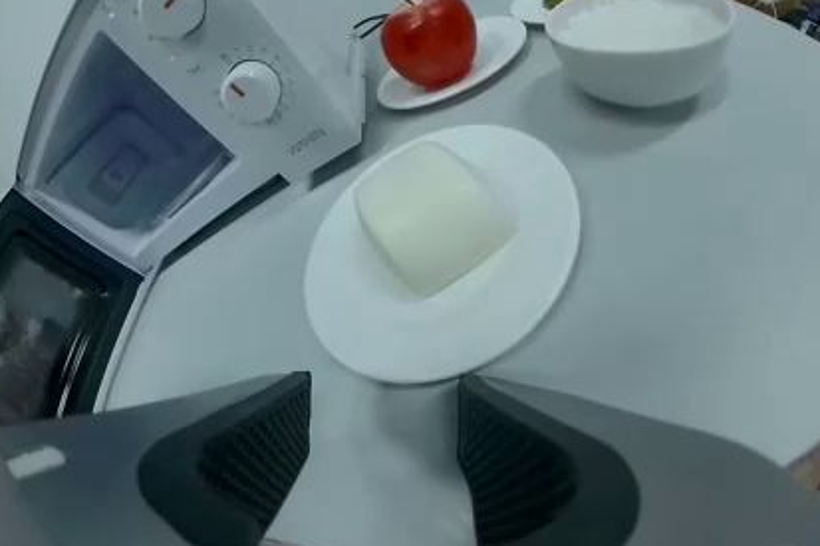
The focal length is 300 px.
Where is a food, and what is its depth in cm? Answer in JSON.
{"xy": [429, 221], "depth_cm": 12.8}
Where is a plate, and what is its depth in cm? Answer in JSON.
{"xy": [390, 336], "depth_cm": 13.7}
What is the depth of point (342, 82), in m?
0.245
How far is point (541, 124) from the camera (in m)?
0.171
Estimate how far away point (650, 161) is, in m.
0.120
